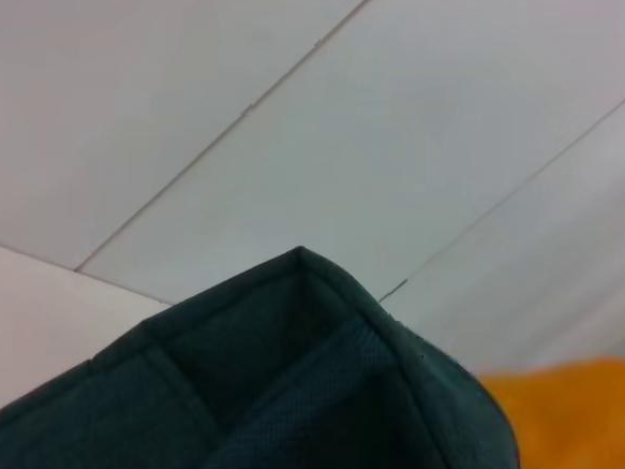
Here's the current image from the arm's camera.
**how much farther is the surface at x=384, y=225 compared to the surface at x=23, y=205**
8.9 inches.

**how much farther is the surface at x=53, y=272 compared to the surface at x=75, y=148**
2.4 inches.

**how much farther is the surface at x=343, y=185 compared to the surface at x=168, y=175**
4.1 inches.

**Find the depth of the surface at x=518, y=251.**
33.4 inches.

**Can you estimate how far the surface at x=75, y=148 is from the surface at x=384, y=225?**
12.7 inches.

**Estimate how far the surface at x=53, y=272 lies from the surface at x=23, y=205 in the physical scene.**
2.6 inches.

